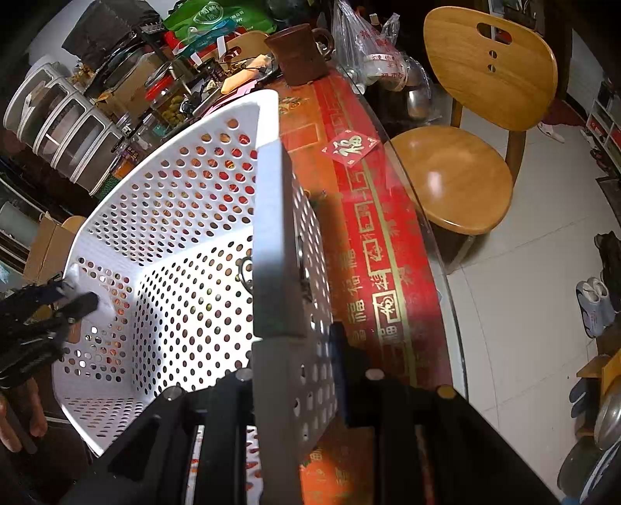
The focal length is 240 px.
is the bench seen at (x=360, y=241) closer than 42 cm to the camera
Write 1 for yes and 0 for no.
1

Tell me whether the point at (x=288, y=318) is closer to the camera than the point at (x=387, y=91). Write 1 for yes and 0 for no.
1

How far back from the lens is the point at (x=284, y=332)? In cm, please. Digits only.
6

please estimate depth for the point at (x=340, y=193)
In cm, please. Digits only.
23

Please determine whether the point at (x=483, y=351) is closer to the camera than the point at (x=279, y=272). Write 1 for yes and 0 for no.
0

